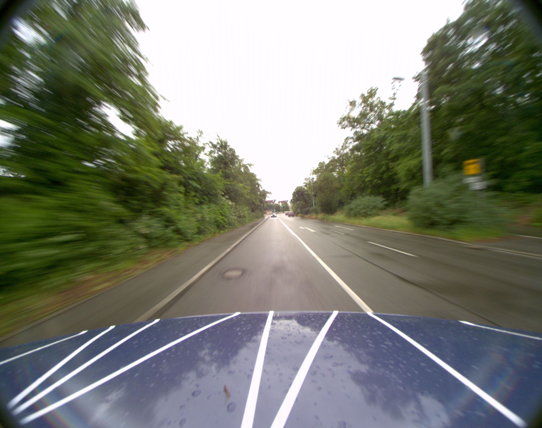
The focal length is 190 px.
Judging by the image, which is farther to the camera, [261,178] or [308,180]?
[308,180]

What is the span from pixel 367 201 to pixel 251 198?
929 inches

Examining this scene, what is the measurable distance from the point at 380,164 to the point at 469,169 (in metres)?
18.5

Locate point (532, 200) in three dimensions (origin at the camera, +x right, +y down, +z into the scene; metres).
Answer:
(15.53, -0.90, 11.34)

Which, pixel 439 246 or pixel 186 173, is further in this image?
pixel 186 173

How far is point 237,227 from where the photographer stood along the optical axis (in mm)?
18643

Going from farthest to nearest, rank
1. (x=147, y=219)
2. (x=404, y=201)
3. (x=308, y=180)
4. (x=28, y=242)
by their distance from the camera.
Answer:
(x=308, y=180) → (x=404, y=201) → (x=147, y=219) → (x=28, y=242)

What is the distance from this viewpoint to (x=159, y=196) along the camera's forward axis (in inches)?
329

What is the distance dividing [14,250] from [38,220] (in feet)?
2.03

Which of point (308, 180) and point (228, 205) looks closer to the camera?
point (228, 205)

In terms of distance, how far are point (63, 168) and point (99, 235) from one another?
1924 mm

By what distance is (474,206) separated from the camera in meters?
7.81

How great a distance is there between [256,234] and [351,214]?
1182 centimetres

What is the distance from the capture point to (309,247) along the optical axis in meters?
7.92

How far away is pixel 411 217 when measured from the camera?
10.6 meters

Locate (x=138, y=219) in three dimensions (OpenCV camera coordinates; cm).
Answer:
(-496, 12, 704)

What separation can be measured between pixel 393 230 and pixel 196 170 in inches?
529

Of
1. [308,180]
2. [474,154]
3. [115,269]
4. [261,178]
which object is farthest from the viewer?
[308,180]

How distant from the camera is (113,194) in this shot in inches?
274

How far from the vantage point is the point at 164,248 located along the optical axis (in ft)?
25.8

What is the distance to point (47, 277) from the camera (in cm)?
384

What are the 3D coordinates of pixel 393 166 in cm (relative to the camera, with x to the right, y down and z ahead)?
(1517, -616, 2378)

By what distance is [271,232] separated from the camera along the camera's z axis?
14250mm
